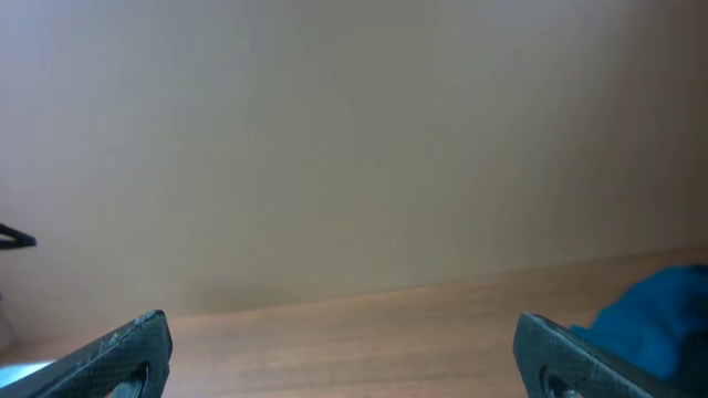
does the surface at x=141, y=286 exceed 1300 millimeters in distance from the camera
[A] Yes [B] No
B
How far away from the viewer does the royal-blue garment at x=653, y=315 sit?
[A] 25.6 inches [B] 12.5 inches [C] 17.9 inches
C
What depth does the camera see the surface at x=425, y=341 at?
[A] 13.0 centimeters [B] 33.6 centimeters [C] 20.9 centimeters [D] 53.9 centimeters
D
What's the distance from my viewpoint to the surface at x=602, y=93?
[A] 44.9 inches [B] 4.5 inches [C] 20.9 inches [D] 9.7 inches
C
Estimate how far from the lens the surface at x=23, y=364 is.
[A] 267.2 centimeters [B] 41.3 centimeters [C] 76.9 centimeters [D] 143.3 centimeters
C
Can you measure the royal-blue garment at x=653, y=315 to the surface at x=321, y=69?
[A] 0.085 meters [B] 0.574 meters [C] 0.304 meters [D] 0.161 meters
B
